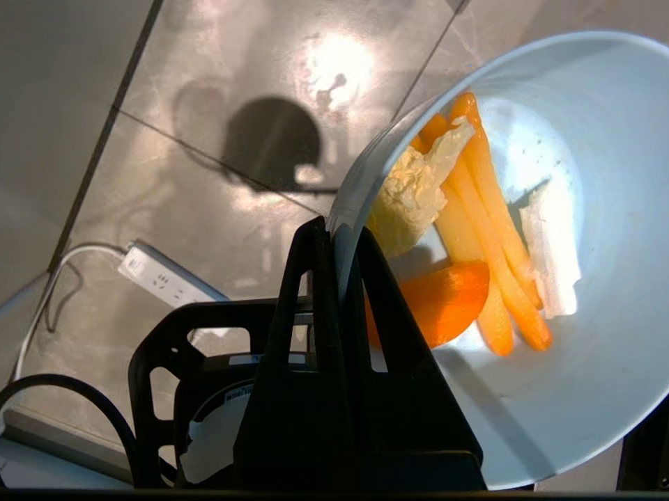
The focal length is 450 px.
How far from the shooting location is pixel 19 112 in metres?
0.361

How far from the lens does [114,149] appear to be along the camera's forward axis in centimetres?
66.8

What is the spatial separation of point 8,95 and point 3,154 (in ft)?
0.192

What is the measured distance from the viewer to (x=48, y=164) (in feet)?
1.533

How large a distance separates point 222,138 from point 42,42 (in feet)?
1.116

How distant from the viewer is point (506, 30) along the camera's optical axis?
2.227 ft

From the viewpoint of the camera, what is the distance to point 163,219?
71.2 cm

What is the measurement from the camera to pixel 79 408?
82.2 cm

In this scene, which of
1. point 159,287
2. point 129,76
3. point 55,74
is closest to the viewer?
point 55,74

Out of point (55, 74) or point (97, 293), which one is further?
point (97, 293)

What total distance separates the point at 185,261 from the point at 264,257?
0.133m

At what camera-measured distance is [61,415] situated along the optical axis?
82.1 cm

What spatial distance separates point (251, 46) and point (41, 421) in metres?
0.789

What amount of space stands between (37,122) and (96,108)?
0.137 meters

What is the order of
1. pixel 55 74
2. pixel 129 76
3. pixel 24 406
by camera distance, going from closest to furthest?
pixel 55 74 < pixel 129 76 < pixel 24 406

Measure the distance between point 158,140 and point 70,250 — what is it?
0.241 meters

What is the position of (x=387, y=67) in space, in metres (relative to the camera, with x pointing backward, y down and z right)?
(-0.675, -0.267, 0.075)

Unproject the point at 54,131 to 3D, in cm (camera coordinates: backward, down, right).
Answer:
(-44.2, -12.3, -28.8)

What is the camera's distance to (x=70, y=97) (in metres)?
0.442

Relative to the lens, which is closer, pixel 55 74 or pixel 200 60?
pixel 55 74

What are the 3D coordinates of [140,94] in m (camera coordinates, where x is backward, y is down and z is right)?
(-0.648, -0.230, -0.287)

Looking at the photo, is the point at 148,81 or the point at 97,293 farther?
the point at 97,293

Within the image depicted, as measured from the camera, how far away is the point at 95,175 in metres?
0.678
